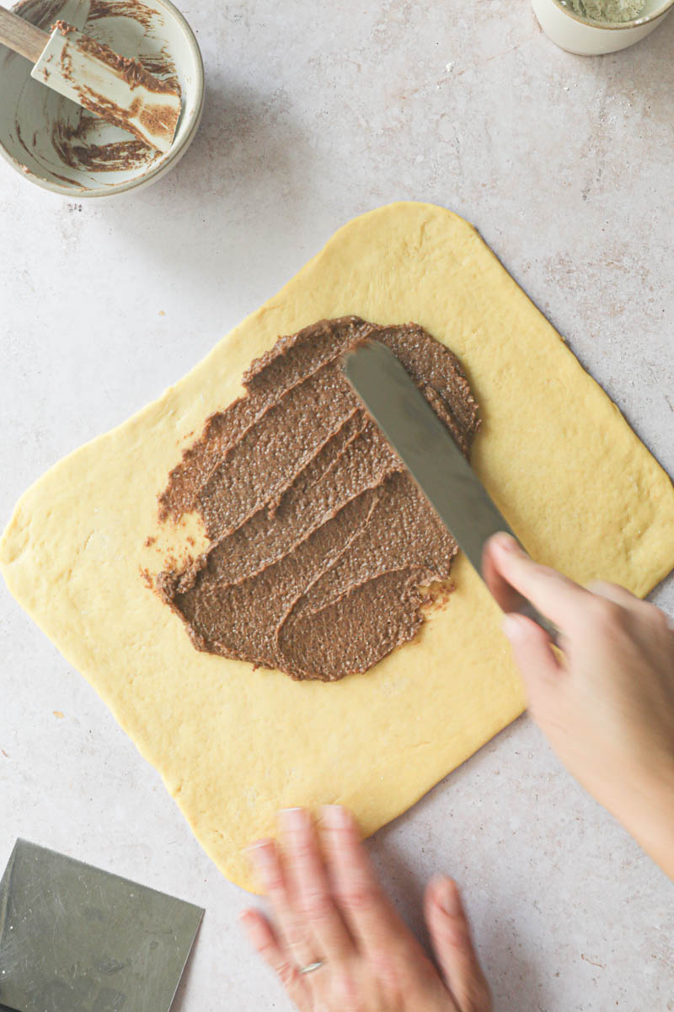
I'd like to know the width of the metal offset spatula @ (429, 454). Answer in mm. 30 mm.
